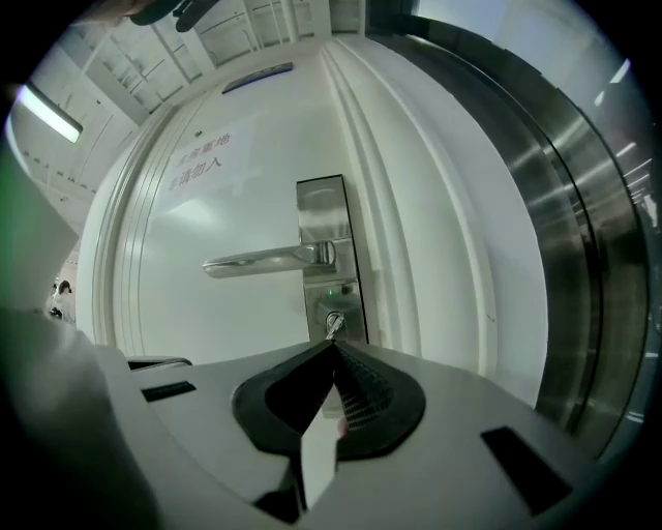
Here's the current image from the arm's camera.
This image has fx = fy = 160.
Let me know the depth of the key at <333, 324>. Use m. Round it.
0.17 m
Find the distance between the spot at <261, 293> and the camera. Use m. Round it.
0.19 m
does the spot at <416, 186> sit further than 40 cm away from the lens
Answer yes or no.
no
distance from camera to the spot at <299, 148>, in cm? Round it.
23 cm
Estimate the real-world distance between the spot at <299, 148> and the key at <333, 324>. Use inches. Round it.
11 in
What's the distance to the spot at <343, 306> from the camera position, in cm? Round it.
17 cm
